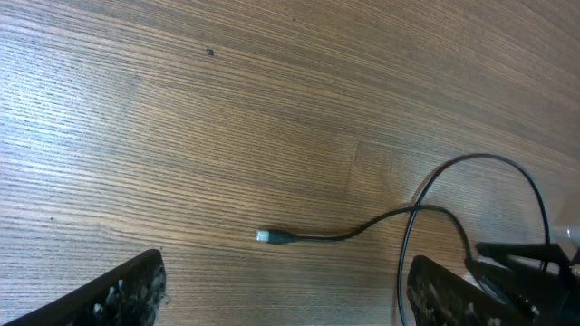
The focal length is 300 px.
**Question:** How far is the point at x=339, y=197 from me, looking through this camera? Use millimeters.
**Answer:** 234 millimeters

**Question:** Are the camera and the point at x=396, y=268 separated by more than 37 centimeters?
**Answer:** no

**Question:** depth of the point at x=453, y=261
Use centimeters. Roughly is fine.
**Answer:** 28 centimeters

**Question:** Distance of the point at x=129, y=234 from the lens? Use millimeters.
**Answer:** 182 millimeters

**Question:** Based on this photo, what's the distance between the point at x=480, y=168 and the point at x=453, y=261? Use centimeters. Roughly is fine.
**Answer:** 9 centimeters

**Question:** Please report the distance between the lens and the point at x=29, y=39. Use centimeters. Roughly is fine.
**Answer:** 16 centimeters

